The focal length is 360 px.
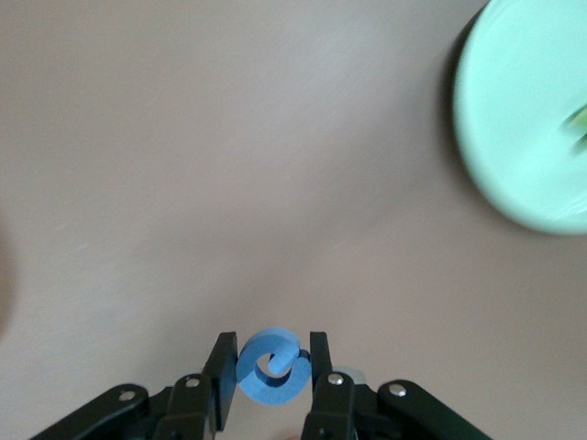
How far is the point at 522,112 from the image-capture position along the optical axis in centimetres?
27.2

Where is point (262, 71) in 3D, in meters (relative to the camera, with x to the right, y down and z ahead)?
(-0.024, -0.108, 0.256)

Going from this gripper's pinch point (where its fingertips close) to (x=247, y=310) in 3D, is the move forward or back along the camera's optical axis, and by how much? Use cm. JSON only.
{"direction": "forward", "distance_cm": 11.6}

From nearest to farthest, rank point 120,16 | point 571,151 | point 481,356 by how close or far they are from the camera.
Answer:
point 120,16
point 571,151
point 481,356

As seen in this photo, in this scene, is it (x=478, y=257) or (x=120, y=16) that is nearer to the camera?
(x=120, y=16)

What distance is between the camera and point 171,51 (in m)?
0.25

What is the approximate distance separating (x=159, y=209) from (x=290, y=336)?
0.524ft

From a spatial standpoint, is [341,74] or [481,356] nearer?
[341,74]

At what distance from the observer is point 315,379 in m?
0.12

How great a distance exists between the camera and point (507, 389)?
12.23 inches

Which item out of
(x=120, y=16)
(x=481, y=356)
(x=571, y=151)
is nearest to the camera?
(x=120, y=16)

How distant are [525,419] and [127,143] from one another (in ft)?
1.34

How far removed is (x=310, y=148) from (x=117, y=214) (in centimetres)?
15.1

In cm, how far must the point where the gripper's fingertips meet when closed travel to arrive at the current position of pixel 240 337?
12.8

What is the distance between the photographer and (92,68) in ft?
0.81

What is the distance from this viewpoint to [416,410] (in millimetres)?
99

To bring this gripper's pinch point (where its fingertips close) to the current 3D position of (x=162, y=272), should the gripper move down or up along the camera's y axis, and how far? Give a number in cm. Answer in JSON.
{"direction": "up", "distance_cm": 2.1}

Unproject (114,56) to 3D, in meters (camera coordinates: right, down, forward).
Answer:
(-0.127, -0.116, 0.246)

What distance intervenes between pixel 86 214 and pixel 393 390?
24.5cm

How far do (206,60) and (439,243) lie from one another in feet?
0.74

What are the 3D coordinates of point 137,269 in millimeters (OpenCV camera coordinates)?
(-120, 36, 268)

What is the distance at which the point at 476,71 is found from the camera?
264 millimetres

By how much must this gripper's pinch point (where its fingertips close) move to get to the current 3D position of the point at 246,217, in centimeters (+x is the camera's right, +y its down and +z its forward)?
(-2.7, -6.3, 10.6)

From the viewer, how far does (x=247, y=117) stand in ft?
0.85

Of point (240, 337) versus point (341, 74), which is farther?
point (240, 337)

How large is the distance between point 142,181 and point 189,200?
1.42 inches

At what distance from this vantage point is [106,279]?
0.878 ft
